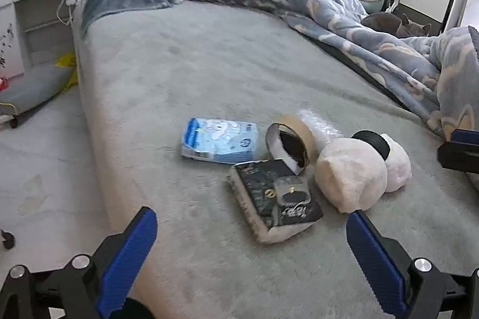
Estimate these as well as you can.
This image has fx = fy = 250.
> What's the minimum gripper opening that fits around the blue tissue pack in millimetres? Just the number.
73
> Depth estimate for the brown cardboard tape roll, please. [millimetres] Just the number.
246
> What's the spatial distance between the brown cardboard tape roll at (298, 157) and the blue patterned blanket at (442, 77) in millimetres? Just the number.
298
